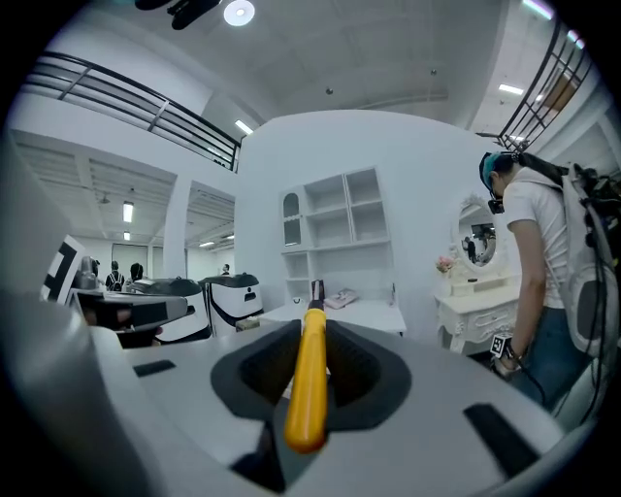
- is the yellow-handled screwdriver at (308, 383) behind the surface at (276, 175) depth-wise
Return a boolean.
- False
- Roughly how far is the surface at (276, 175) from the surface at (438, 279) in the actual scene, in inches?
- I get 87.3 inches.
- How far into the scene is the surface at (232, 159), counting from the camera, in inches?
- Close to 94.7 inches.
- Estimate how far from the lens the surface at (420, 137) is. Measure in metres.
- It's 1.099 metres away.
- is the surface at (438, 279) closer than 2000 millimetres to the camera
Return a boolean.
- True
